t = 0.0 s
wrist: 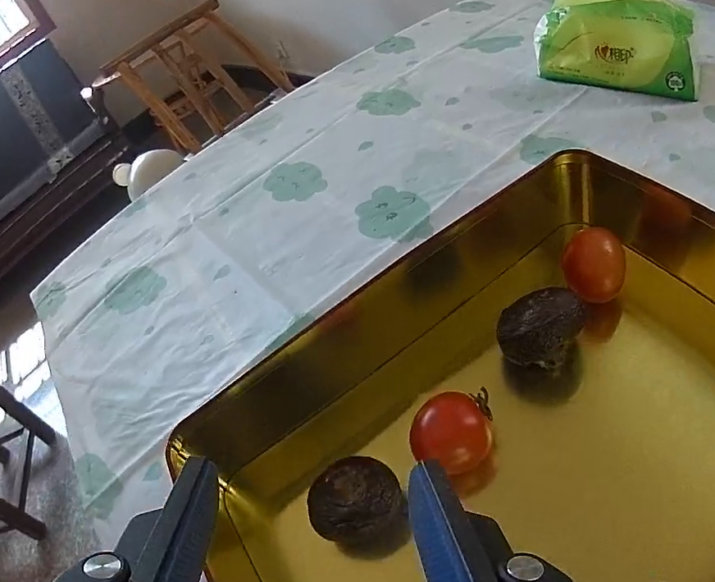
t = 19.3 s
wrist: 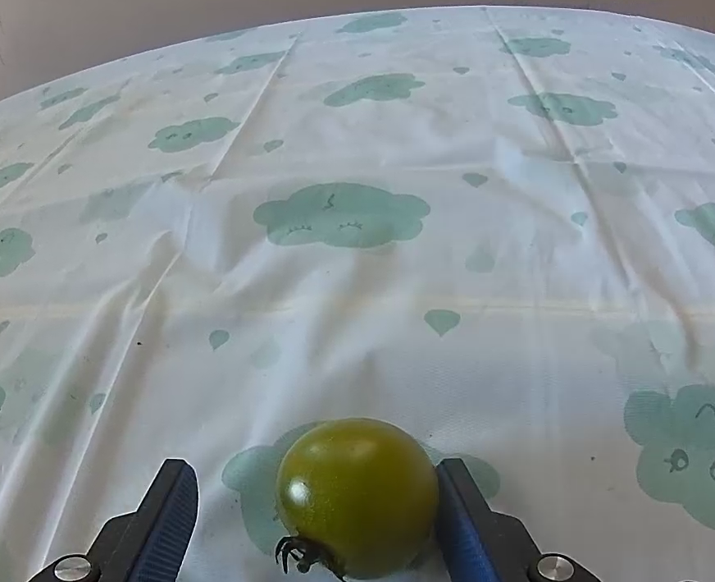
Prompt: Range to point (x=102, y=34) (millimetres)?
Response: 696

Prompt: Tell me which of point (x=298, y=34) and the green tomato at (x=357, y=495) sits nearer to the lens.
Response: green tomato at (x=357, y=495)

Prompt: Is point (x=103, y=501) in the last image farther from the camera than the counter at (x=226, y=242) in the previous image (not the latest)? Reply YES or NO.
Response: NO

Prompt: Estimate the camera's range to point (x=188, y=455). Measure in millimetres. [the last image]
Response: 139

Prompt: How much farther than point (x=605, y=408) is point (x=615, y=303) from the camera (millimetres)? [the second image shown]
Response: 27

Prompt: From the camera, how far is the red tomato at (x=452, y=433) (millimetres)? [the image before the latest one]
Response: 177

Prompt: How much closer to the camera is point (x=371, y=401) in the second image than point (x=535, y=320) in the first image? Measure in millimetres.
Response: 45

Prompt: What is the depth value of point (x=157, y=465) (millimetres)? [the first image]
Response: 239

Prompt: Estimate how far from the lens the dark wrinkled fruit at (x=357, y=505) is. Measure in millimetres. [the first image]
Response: 169

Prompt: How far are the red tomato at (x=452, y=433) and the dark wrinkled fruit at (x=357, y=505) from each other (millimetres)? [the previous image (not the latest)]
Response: 43

